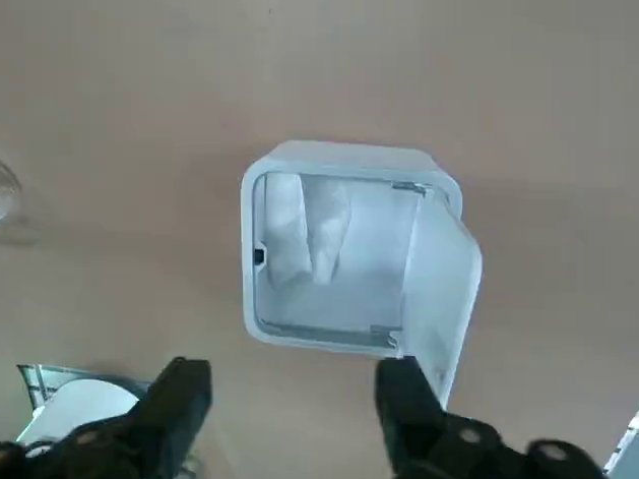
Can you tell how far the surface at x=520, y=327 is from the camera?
429mm.
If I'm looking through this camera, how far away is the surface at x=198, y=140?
379mm.
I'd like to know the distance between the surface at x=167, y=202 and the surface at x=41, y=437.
321mm.
